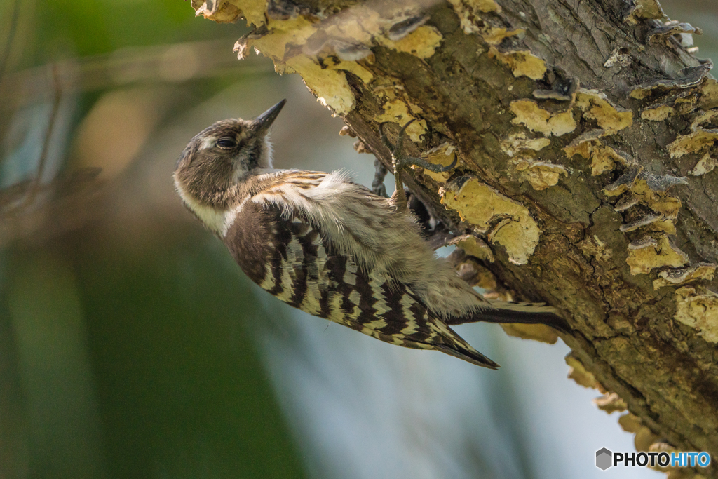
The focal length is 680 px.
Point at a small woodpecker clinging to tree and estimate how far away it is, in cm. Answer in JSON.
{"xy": [334, 243], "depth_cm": 20.5}
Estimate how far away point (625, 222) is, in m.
0.151
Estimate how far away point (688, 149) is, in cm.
15.0
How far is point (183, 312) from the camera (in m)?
0.208
